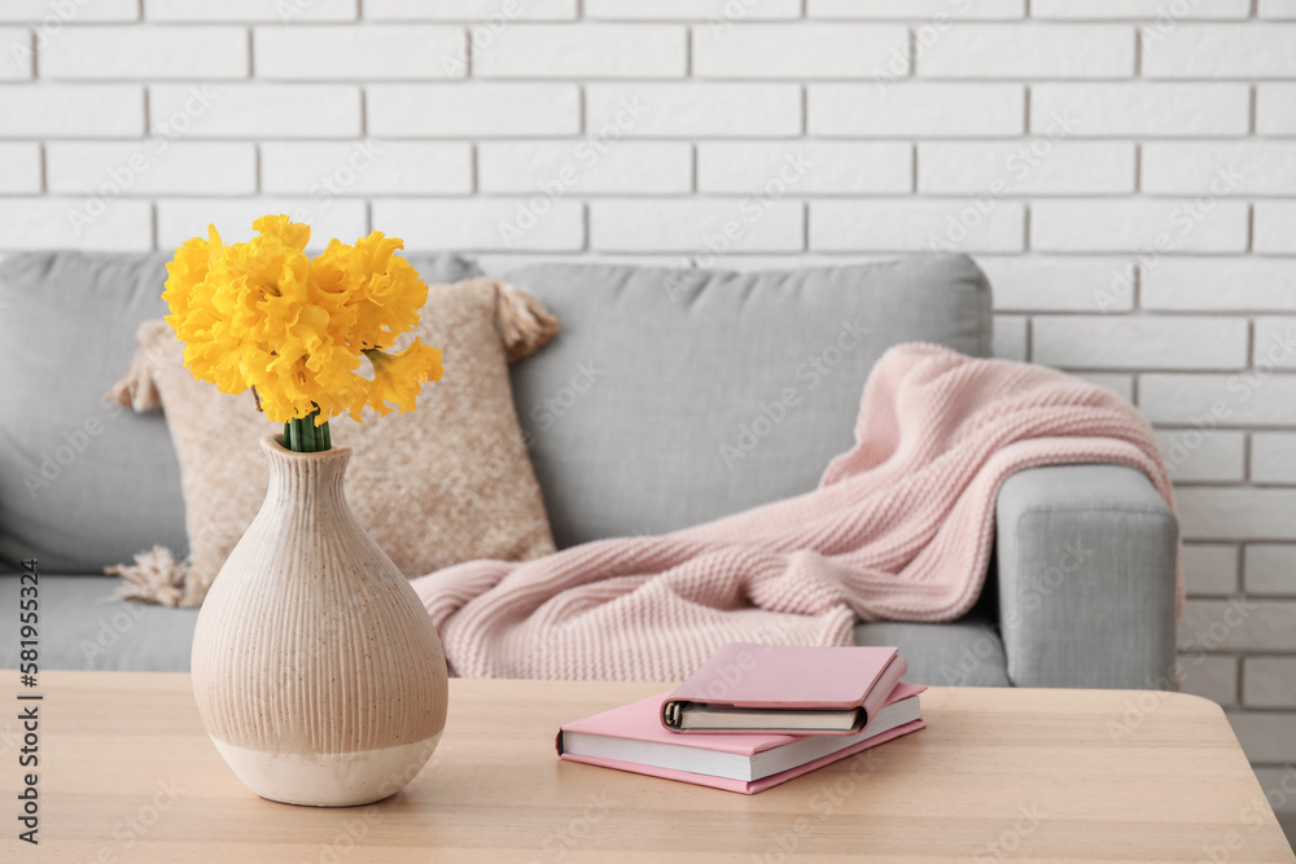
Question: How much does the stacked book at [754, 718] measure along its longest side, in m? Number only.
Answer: 0.24

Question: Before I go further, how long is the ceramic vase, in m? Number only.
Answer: 0.23

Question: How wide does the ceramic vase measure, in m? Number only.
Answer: 0.15

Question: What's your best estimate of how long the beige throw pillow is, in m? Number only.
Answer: 0.47

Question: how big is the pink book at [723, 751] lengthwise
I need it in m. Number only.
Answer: 0.24

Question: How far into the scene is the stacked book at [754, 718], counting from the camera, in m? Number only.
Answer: 1.17

